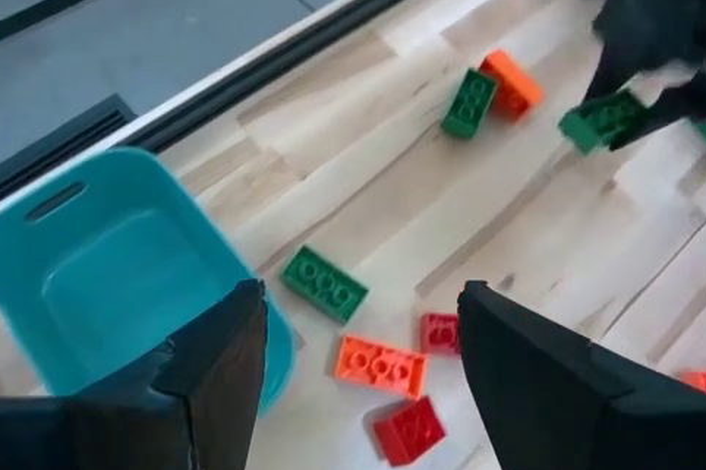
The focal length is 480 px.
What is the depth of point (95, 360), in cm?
35.1
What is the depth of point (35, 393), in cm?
34.3
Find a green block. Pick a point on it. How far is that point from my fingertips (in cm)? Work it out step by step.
Where the fingertips would meet: at (364, 301), depth: about 11.0 cm
Green block: at (599, 117), depth: about 34.2 cm
Forward = object depth - fingertip depth = 34.2 - 11.0 = 23.2 cm
Right of the fingertips: about 19.3 cm
Down from the fingertips: about -9.2 cm
Straight-line distance = sqrt(forward^2 + right^2 + down^2) = sqrt(23.2^2 + 19.3^2 + (-9.2)^2) = 31.5 cm
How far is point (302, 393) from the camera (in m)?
0.359
